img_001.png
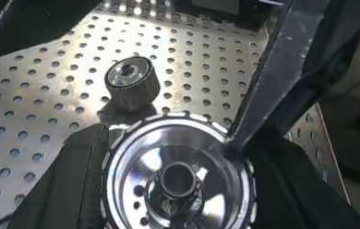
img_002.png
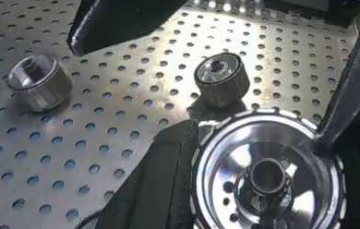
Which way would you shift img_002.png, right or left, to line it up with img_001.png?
left
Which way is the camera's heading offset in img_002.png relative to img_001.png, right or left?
left
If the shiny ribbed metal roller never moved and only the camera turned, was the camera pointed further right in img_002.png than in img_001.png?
no
